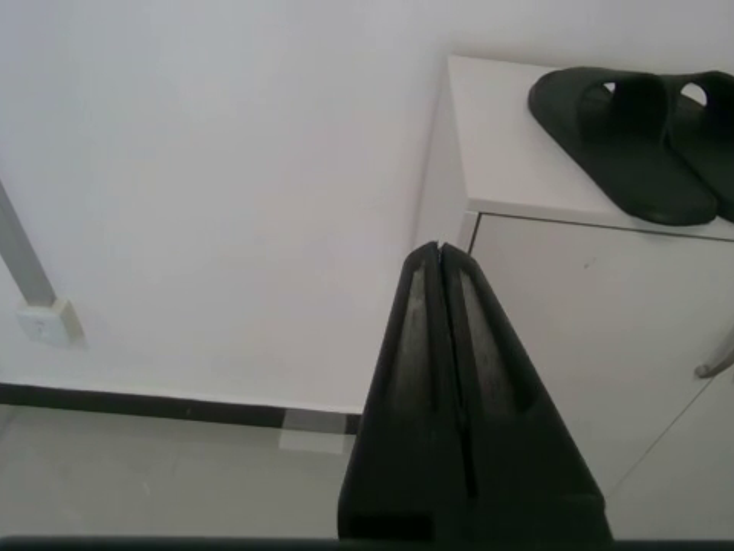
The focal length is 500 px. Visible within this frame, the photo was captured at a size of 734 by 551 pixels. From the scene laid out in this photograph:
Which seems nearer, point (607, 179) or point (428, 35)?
point (607, 179)

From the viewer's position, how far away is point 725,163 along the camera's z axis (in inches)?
14.83

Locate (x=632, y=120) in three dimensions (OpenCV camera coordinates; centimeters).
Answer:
(22.7, -13.3, 40.9)

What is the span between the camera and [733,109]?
41.3 centimetres

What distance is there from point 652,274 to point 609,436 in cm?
24.3

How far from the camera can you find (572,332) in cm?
41.3

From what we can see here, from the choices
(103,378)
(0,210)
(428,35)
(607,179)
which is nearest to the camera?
(607,179)

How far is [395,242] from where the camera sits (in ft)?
2.407

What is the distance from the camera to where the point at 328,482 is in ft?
3.247

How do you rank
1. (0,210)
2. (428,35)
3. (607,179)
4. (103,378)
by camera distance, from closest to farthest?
(607,179) < (428,35) < (0,210) < (103,378)

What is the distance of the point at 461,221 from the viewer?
1.125 ft

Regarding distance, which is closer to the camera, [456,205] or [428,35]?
[456,205]

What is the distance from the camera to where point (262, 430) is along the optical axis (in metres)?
1.055

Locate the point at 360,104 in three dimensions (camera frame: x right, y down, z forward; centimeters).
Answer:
(-0.8, -20.8, 60.9)

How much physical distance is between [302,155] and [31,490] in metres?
0.825

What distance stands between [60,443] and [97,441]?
0.067 meters

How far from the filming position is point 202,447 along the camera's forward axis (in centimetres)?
102.1

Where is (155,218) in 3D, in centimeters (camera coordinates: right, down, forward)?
(-30.5, -8.2, 73.3)

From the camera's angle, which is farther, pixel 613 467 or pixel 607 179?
pixel 613 467

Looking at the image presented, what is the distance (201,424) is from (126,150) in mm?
615

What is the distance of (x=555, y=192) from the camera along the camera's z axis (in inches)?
13.69

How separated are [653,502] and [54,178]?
0.924m

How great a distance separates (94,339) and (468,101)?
0.788 metres
